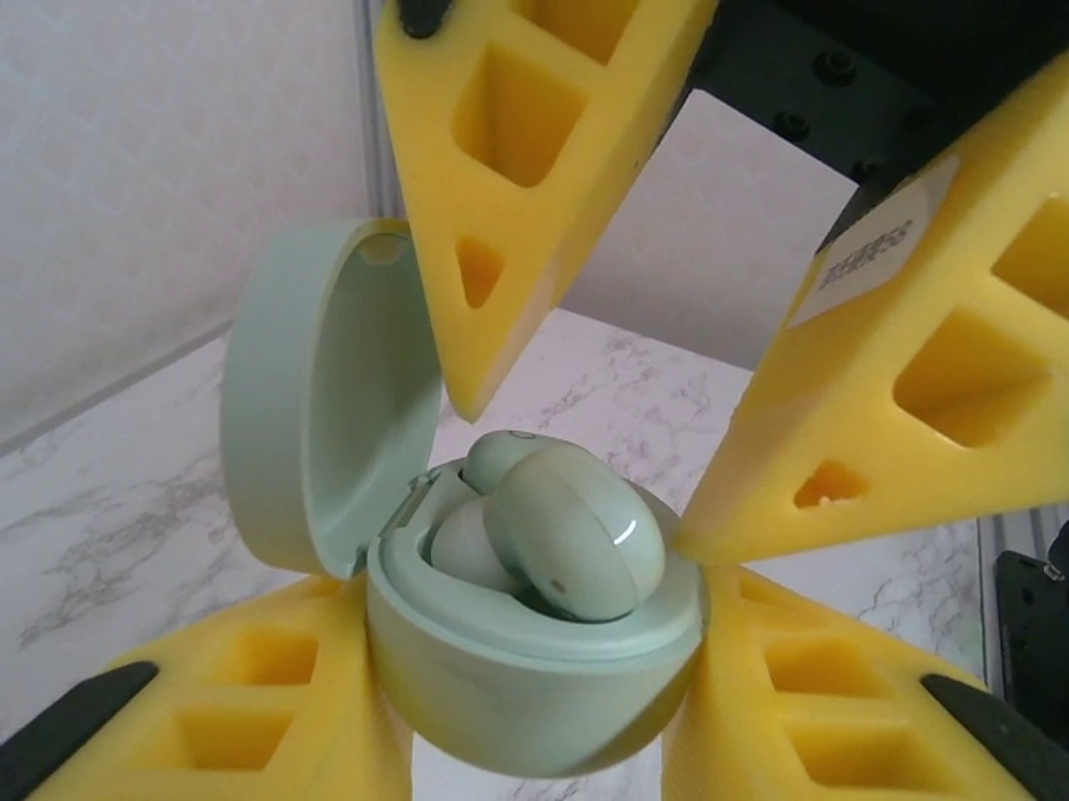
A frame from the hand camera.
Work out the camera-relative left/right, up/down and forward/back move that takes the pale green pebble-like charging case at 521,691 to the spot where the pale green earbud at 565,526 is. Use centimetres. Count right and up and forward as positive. [+0.4, +1.4, +0.5]
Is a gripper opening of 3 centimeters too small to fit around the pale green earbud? no
